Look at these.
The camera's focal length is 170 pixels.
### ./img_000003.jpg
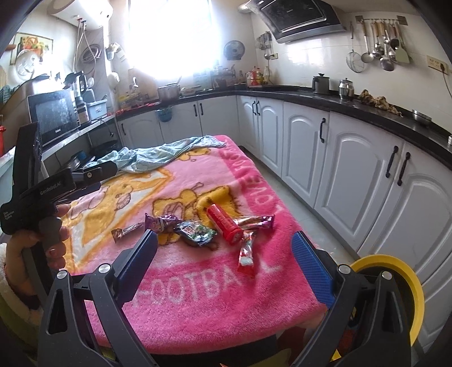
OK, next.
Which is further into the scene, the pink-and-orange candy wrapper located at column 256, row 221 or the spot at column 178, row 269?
The pink-and-orange candy wrapper located at column 256, row 221 is deeper.
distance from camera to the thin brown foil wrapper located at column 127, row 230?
32.6 cm or so.
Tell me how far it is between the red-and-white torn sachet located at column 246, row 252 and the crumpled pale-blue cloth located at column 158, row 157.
That's roughly 53.6 cm.
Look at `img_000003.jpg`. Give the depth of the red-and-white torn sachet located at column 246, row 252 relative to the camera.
I'd say 25.5 cm.
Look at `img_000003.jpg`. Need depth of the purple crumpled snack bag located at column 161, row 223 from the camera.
It's roughly 32.8 cm from the lens.
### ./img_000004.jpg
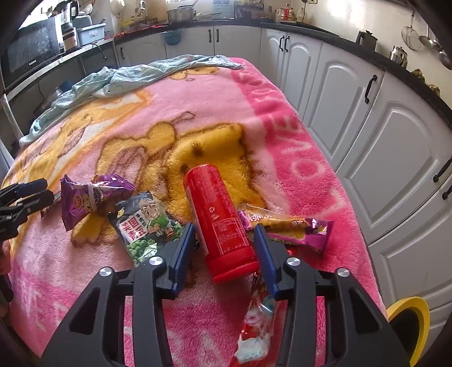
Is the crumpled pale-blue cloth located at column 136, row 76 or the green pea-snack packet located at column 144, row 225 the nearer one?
The green pea-snack packet is nearer the lens.
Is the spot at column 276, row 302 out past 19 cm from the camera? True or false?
False.
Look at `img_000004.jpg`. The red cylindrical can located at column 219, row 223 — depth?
That's 11.1 cm.
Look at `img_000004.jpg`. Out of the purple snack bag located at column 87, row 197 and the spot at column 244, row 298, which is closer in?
The spot at column 244, row 298 sits closer.
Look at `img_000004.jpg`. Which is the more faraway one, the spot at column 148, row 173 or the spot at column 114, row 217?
The spot at column 148, row 173 lies farther out.
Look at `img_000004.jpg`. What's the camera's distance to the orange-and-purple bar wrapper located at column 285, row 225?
Roughly 12.1 cm.
